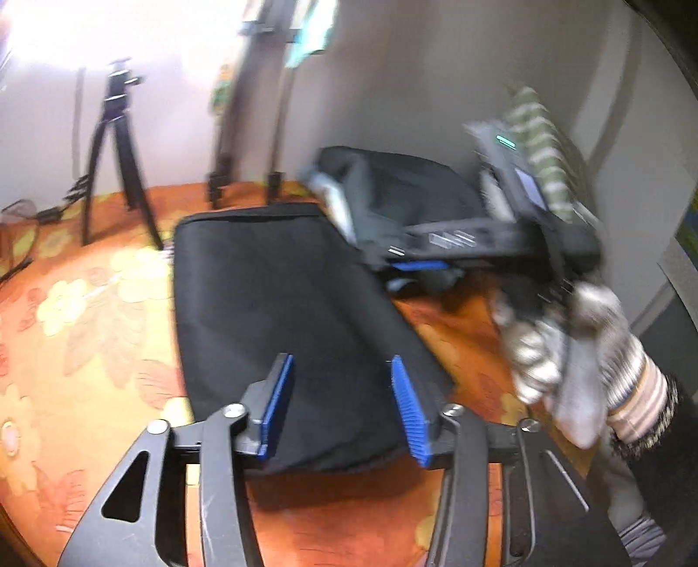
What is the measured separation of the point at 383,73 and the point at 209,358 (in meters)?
0.462

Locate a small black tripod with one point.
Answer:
[117, 106]

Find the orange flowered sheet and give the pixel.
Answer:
(87,332)

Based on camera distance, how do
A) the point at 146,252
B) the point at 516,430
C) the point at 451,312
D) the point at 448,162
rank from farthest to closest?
the point at 448,162 → the point at 451,312 → the point at 146,252 → the point at 516,430

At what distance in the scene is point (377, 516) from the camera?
0.423ft

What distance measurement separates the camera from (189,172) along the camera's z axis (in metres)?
0.327

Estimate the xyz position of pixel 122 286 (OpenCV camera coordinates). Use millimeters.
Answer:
(-214, -2, 192)

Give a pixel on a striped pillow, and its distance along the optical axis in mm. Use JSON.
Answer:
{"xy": [541, 153], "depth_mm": 417}

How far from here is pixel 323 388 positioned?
161mm

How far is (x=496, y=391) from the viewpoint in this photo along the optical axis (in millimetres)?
234

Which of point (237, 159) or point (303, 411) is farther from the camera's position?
point (237, 159)

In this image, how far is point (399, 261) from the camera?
0.602 ft

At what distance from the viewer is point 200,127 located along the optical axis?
0.287m

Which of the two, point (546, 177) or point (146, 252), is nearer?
point (146, 252)

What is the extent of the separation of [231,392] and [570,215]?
0.634 meters

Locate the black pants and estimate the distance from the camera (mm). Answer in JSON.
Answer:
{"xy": [279, 305], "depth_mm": 196}

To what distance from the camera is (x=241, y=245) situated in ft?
0.727

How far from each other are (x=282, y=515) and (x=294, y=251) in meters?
0.212

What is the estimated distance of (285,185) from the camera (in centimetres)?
40.9

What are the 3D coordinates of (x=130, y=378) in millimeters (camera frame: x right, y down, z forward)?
(-160, 67, 144)

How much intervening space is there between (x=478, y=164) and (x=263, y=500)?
718mm
